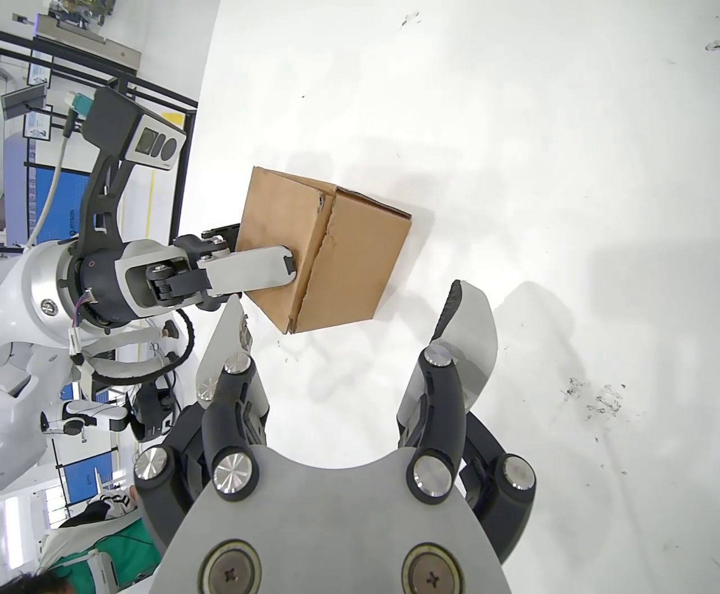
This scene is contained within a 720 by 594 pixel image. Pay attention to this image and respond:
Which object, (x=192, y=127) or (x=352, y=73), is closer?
(x=352, y=73)

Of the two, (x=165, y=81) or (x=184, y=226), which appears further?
(x=165, y=81)

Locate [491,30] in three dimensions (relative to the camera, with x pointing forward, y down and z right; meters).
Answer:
(0.145, -0.150, 0.086)

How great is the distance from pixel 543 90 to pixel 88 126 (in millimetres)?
251

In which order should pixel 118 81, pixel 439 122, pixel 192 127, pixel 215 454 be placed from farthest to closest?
1. pixel 192 127
2. pixel 118 81
3. pixel 439 122
4. pixel 215 454

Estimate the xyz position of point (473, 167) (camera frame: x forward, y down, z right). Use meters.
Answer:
(0.158, -0.071, 0.076)

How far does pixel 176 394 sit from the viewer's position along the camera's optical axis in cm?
264.2

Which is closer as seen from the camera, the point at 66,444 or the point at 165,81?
the point at 165,81

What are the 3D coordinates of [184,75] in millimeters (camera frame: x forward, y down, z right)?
(2128, -1742, -1334)

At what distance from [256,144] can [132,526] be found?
4.011ft

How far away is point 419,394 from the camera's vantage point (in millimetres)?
78

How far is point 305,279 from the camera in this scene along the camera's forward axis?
0.489 ft

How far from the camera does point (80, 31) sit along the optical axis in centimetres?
268.7

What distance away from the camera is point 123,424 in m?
2.398

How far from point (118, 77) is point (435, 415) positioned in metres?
1.346

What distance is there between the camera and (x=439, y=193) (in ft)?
0.567

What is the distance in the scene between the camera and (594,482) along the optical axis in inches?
4.76

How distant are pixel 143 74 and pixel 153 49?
38.1 centimetres

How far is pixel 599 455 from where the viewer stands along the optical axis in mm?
120

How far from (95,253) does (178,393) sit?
305.4 cm

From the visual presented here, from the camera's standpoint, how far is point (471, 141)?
158 millimetres

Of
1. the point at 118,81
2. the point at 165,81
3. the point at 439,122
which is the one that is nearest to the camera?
the point at 439,122

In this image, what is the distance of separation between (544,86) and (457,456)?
17.9 centimetres
